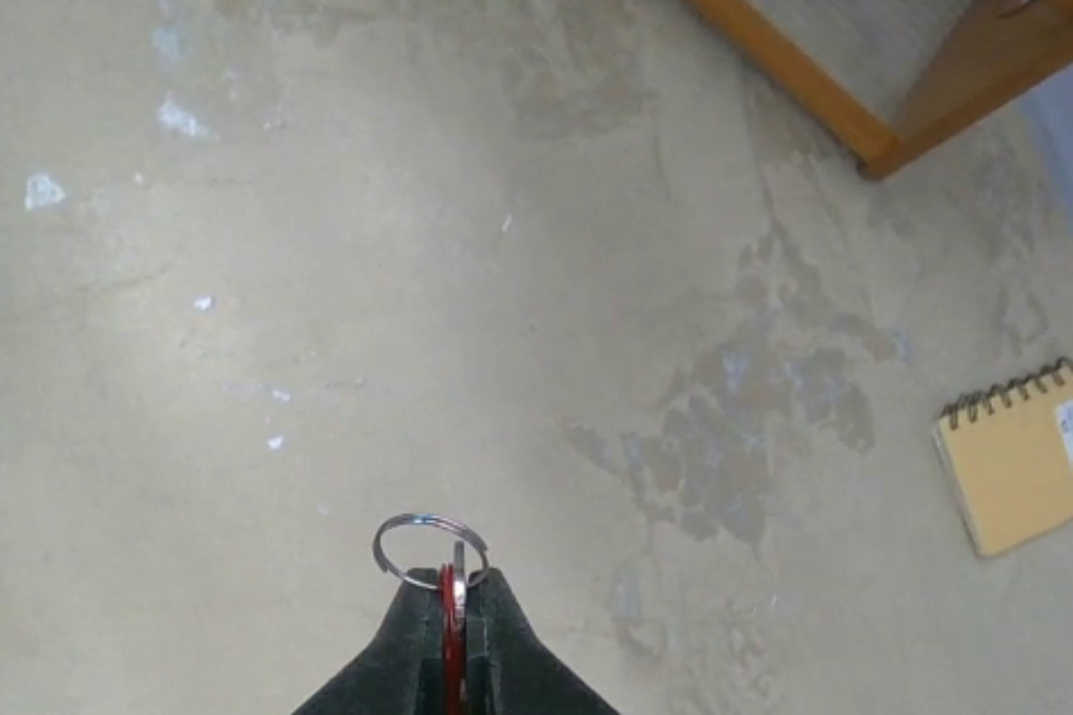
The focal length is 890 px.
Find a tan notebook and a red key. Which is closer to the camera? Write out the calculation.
Tan notebook: at (1026, 460), depth ≈ 48.6 cm
Red key: at (453, 614), depth ≈ 11.9 cm
Depths: 11.9 < 48.6
Answer: red key
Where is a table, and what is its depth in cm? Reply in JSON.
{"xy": [64, 388], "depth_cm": 39.2}
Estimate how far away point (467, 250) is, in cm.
43.7
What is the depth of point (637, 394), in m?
0.450
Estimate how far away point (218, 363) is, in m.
0.407
